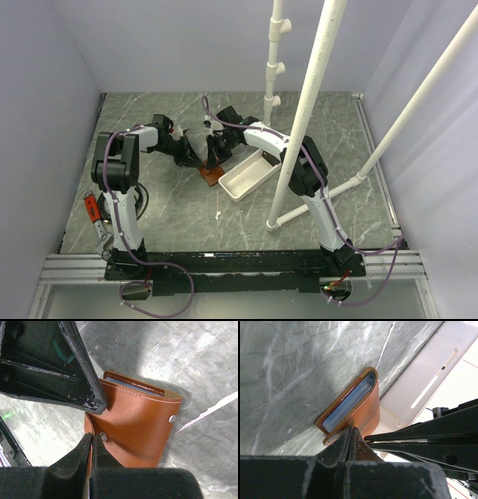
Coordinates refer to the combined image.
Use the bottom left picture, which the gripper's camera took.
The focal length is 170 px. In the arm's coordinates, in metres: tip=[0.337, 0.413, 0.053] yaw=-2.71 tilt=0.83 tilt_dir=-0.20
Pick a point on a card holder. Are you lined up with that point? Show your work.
Card holder: pixel (138, 428)
Spot straight below the gripper: (101, 432)
Error right in the picture: about 0.034 m
Error up in the picture: about 0.013 m
Picture right, in the arm's axes = (cos(yaw), sin(yaw)) = (cos(-2.71), sin(-2.71)) = (-0.908, -0.418)
Picture up, in the arm's axes = (-sin(yaw), cos(yaw)) = (0.418, -0.908)
Move = error right * picture right + error up * picture up = 0.034 * (-0.908, -0.418) + 0.013 * (0.418, -0.908) = (-0.025, -0.026) m
Goal = tip + move = (0.337, 0.413) + (-0.025, -0.026) = (0.312, 0.387) m
Distance to move = sqrt((-0.025)^2 + (-0.026)^2) = 0.036 m
Lined up (within 0.02 m)? 0.036 >= 0.02, so no
